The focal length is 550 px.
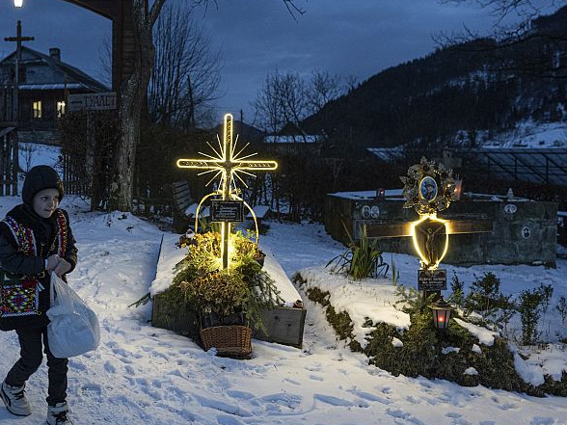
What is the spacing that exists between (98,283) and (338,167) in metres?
11.0

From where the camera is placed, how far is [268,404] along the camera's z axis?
4003mm

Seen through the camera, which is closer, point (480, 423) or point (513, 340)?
point (480, 423)

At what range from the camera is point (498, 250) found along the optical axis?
39.5 ft

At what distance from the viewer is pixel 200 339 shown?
16.8 feet

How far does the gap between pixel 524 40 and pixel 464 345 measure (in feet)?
46.1

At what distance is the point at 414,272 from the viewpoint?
9.34m

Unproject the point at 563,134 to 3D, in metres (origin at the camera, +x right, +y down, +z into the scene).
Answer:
(30.86, -9.02, 69.26)

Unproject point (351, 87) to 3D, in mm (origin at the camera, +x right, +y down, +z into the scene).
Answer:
(3708, -7261, 32794)

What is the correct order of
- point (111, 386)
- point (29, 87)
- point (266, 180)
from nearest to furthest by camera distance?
point (111, 386) < point (266, 180) < point (29, 87)

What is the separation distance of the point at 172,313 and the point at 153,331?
0.25m

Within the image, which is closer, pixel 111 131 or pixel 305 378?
pixel 305 378

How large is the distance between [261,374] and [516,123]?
79.6 metres

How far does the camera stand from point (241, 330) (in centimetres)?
493

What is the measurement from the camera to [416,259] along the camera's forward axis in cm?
1109

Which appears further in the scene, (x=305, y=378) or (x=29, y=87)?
(x=29, y=87)

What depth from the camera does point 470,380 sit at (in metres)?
4.97

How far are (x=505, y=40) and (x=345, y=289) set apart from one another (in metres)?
13.2

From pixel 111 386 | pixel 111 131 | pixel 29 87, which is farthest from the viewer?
pixel 29 87

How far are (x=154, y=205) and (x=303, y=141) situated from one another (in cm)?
1232

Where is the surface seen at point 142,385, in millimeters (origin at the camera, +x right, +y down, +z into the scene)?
(-1059, 1292, 4029)

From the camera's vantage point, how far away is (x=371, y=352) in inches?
207

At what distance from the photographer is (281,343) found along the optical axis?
18.1 ft
